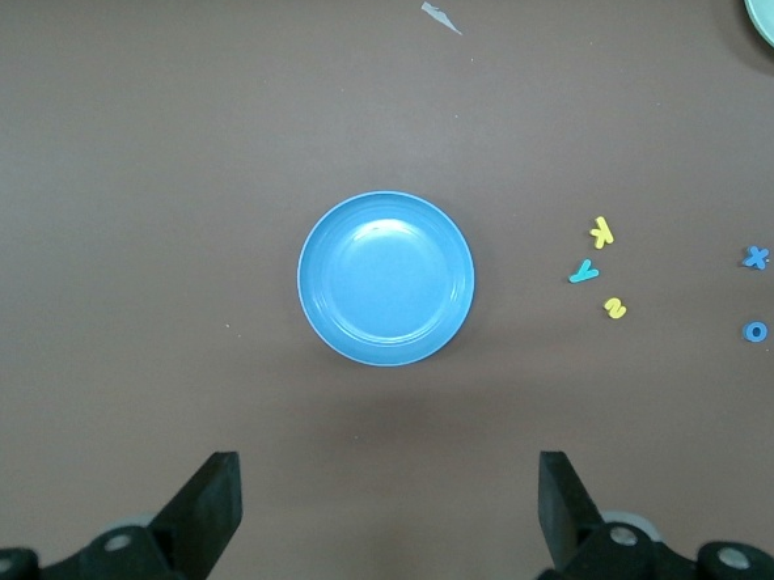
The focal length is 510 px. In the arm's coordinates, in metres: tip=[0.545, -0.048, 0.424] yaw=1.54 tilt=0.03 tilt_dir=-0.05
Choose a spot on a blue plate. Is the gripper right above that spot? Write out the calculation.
Blue plate: at (385, 272)
Spot straight below the gripper: (414, 281)
Offset right in the image ≈ -0.033 m
Offset up in the image ≈ 0.010 m
Image right, in the arm's axes = (cos(yaw), sin(yaw)) = (cos(1.54), sin(1.54)) = (0.031, 1.000)
Image up, in the arm's axes = (-sin(yaw), cos(yaw)) = (-1.000, 0.031)
Move = offset right × image right + offset up × image up = -0.033 × (0.031, 1.000) + 0.010 × (-1.000, 0.031) = (-0.011, -0.033) m
Target = tip + move = (0.545, -0.048) + (-0.011, -0.033) = (0.534, -0.081) m
Length of the move = √((-0.011)² + (-0.033)²) = 0.035 m
Lined up (within 0.02 m)? 0.035 ≥ 0.02, so no
